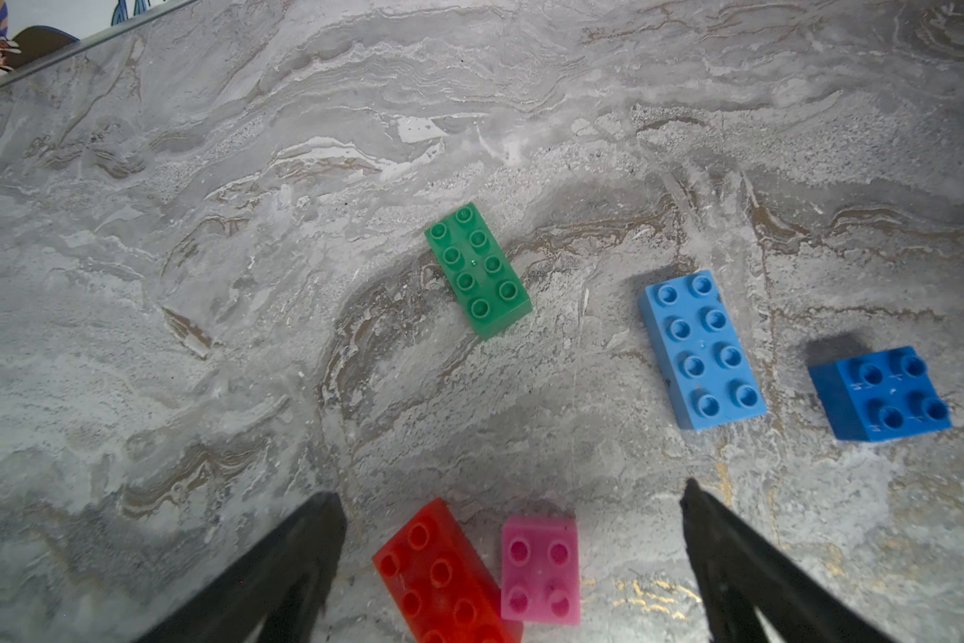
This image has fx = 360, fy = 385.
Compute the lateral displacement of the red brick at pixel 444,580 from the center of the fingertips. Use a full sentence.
Centering the tool tip on the red brick at pixel 444,580 calls for a sideways translation of 28 millimeters to the left.
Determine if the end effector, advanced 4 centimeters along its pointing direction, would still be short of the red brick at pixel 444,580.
no
